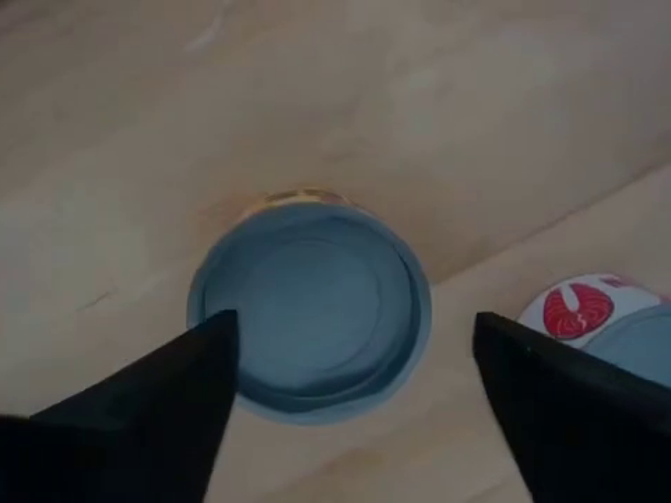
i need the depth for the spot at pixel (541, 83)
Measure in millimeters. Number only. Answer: 147
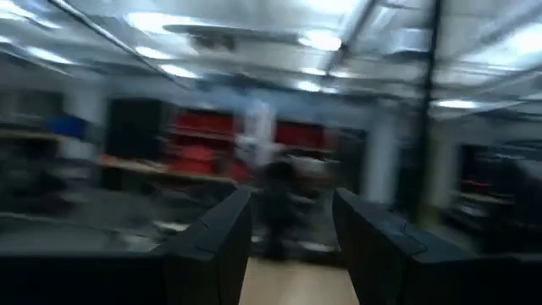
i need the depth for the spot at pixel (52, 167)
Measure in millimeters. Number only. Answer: 3385
